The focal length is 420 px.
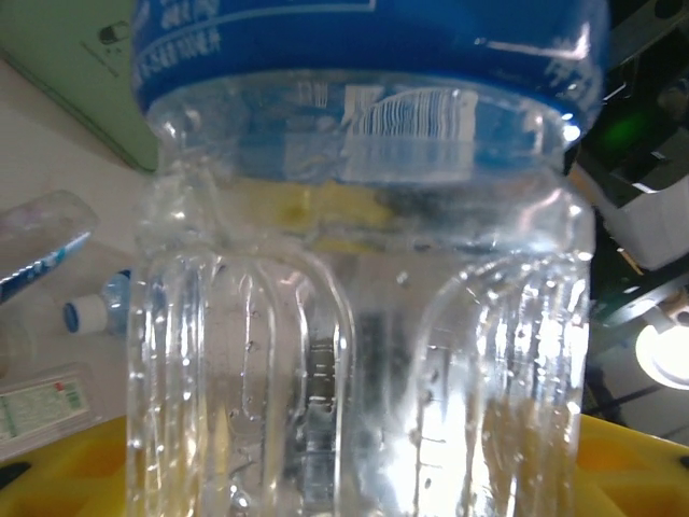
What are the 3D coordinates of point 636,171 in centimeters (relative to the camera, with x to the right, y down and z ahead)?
(15.7, -4.6, 22.6)

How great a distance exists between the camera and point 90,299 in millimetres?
339

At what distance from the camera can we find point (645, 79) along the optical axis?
20.2cm

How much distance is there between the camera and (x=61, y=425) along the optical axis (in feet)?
0.859

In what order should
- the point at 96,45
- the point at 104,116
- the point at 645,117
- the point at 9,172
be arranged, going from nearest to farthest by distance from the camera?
the point at 645,117 < the point at 9,172 < the point at 96,45 < the point at 104,116

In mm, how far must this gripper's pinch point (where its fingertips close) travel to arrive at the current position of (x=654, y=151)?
219

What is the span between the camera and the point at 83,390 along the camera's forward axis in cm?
28.2

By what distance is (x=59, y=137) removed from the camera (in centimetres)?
48.7

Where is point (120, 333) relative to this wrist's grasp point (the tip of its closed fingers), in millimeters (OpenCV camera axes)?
(-198, 31, 274)

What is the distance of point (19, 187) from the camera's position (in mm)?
412

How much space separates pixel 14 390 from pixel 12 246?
122mm

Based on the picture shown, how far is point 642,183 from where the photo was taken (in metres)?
0.233

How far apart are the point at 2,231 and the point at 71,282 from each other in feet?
0.260

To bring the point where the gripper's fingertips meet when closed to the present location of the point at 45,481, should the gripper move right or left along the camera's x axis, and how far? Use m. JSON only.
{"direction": "left", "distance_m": 0.044}

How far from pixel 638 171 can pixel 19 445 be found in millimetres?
380

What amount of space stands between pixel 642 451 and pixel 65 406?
311 mm

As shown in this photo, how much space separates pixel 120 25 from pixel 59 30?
0.254 feet

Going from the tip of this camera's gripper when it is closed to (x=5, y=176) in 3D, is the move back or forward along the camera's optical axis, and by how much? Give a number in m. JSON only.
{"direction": "forward", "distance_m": 0.317}

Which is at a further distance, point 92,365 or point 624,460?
point 92,365

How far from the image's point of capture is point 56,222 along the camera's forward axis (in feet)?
1.166

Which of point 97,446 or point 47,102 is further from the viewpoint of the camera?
point 47,102

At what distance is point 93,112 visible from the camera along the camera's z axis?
20.04 inches

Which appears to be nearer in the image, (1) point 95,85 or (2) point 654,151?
(2) point 654,151

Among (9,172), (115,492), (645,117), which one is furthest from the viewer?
(9,172)

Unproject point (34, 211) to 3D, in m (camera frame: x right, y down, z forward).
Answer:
(-0.257, -0.038, 0.348)

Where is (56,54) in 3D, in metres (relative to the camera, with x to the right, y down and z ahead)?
(-0.333, -0.234, 0.483)

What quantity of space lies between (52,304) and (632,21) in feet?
1.406
